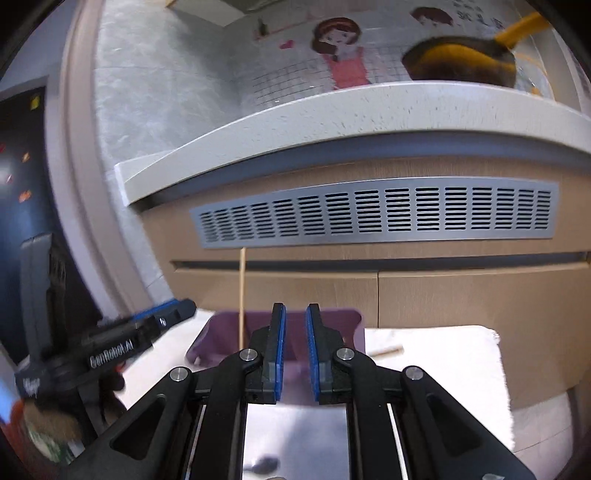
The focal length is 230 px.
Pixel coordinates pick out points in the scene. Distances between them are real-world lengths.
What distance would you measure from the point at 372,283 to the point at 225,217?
9.79 inches

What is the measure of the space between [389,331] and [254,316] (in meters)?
0.206

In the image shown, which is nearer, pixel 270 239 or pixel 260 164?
pixel 260 164

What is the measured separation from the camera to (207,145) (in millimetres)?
278

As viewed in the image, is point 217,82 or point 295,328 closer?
point 295,328

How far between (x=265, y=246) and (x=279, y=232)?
0.037 metres

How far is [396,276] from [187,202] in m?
0.364

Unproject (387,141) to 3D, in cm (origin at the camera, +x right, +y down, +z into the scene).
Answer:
(10.5, -12.2, 22.0)

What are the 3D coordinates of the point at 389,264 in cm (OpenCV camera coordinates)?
(13.3, 1.9, 29.7)

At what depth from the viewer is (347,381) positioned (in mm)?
70

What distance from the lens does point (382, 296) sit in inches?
12.29

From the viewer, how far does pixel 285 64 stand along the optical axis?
0.656 metres

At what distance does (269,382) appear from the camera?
6.9 cm

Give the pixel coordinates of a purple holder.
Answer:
(291, 332)

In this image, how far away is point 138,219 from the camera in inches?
17.75

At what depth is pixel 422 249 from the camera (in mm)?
258

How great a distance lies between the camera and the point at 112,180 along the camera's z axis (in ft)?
1.220

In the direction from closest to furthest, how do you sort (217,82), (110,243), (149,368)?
(149,368) → (110,243) → (217,82)
